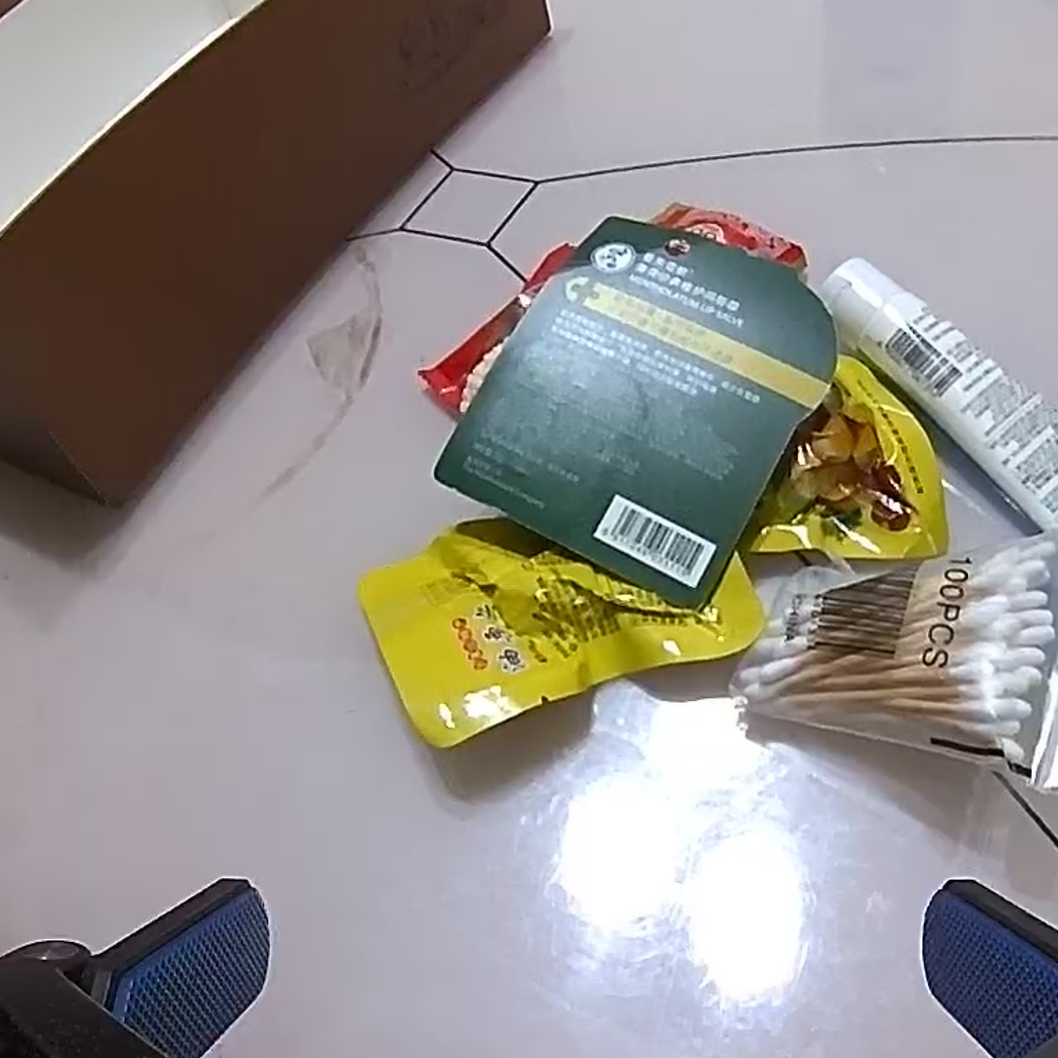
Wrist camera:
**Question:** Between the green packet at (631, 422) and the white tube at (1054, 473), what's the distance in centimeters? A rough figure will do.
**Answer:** It comes to 13 cm.

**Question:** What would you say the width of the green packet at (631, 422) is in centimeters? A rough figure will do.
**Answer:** My estimate is 9 cm.

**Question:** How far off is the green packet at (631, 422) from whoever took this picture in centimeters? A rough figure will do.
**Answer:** Around 30 cm.

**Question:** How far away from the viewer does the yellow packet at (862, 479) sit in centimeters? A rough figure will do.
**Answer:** 31 cm, roughly.

